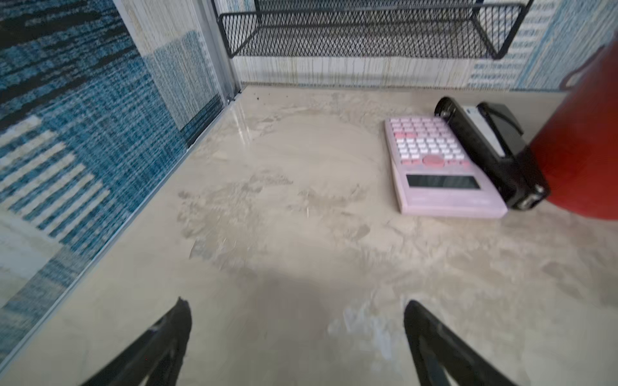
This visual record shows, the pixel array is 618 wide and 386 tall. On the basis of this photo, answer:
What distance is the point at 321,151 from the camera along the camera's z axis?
0.921 ft

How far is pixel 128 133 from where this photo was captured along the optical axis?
0.289 meters

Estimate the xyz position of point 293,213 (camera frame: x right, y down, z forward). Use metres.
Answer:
(-0.003, 0.025, 0.222)

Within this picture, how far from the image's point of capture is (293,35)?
1.184 ft

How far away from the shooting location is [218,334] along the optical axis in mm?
158

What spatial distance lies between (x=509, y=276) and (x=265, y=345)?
0.188 metres

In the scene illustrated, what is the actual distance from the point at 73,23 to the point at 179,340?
0.311 meters

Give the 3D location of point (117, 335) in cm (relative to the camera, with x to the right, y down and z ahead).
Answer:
(-13.5, 10.6, 16.4)

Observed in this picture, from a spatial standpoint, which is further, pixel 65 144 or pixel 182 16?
pixel 182 16

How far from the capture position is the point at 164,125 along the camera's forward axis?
34.1 cm

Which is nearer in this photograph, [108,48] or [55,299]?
[55,299]

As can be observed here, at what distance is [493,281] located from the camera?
0.534 ft

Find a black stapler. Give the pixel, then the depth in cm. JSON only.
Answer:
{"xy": [492, 150], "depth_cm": 20.5}

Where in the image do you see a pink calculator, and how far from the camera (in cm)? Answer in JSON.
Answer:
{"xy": [435, 166], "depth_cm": 22.1}

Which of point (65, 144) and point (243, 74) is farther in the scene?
point (243, 74)

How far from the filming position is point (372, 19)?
0.334m

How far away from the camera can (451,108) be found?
25.9cm

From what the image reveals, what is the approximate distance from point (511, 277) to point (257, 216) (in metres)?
0.215

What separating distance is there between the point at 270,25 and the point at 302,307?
39.4 cm
